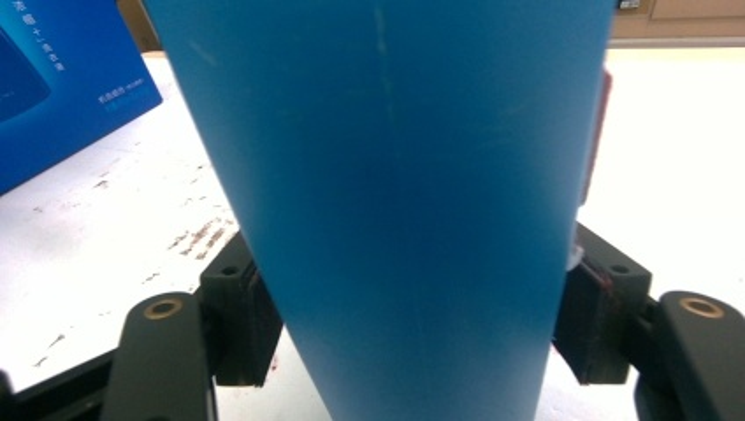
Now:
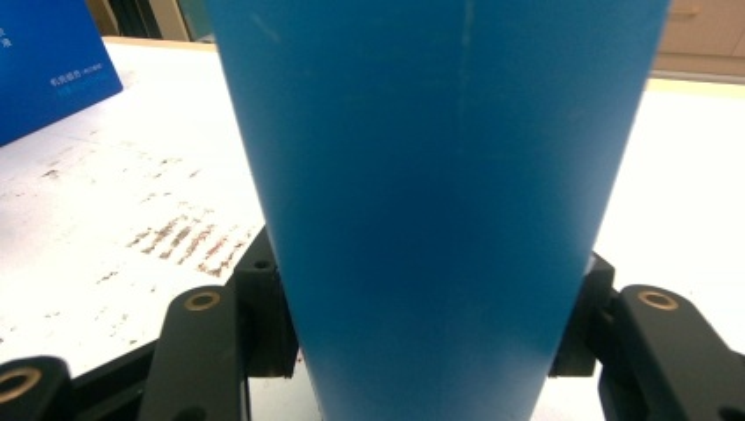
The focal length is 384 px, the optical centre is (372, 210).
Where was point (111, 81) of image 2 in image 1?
[152, 94]
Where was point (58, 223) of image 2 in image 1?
[108, 229]
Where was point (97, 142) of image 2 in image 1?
[141, 153]
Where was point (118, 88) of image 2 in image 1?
[158, 100]
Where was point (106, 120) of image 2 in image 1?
[148, 131]
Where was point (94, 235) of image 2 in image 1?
[138, 240]
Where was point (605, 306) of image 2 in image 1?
on the gripper
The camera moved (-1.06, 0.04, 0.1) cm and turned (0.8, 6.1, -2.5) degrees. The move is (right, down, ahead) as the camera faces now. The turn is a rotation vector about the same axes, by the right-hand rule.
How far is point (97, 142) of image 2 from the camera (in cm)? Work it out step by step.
Same point in image 1: (141, 153)
Lens distortion: small
Corrected for the turn = (141, 153) rotated by (-0.8, -6.1, 2.5) degrees = (85, 143)
Shift in x = 85 - 97 = -12 px
Pixels from centre = 85 - 372 = -287 px
Depth = (focal length * move right - pixels from centre * move ahead) / shift = (384 * (-1.06) - (-287) * 0.1) / (-12) = (-407.04 - (-28.7)) / (-12) = -378.34 / (-12) = 31.5 cm
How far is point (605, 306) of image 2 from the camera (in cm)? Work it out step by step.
Same point in image 1: it moves with the camera, so can't triangulate
Depth by eye ≈ 7.8 cm
